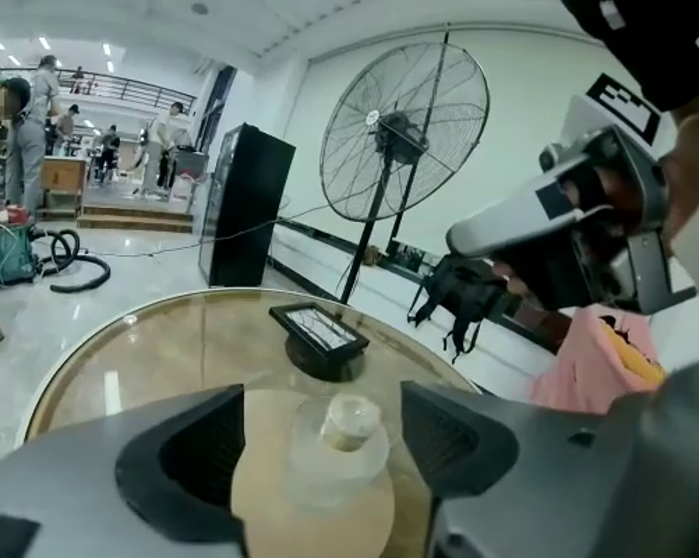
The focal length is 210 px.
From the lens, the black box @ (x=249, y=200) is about 121.8cm away.
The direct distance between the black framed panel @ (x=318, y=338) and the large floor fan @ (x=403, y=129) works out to 82.3cm.
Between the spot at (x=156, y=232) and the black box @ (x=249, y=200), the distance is 182.3cm.
